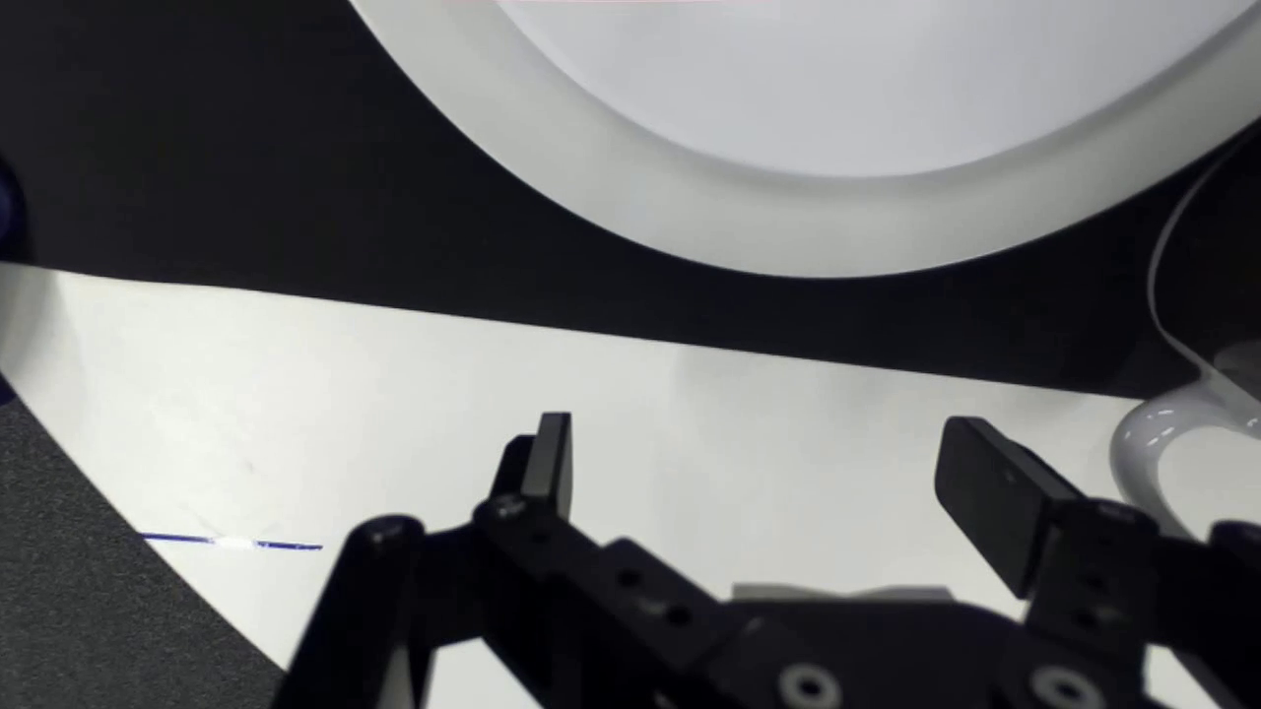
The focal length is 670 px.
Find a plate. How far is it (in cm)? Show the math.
Location: (808, 222)
Edges: (470, 138), (1227, 138)
Size in the image = 1227 - 470 = 757 px
Real size ≈ 17.1 cm
Depth = focal length * real size / size in the image = 670 * 17.1 / 757 = 15.1 cm
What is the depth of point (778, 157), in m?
0.155
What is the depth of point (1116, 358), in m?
0.210
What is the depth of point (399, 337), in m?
0.206
